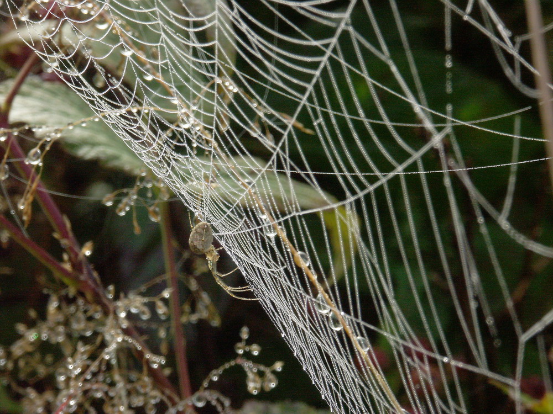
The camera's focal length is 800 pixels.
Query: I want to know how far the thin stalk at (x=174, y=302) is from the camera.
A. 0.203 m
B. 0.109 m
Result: A
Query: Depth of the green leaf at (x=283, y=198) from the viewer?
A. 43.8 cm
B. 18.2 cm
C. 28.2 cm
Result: B
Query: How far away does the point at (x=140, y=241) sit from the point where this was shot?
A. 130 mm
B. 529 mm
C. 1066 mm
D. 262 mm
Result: D
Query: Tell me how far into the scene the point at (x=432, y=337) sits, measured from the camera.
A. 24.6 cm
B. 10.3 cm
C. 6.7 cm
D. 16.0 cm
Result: A
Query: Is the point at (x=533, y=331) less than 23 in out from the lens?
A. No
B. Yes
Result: B
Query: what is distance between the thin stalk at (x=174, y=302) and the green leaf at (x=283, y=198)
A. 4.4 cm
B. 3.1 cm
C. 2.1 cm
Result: A
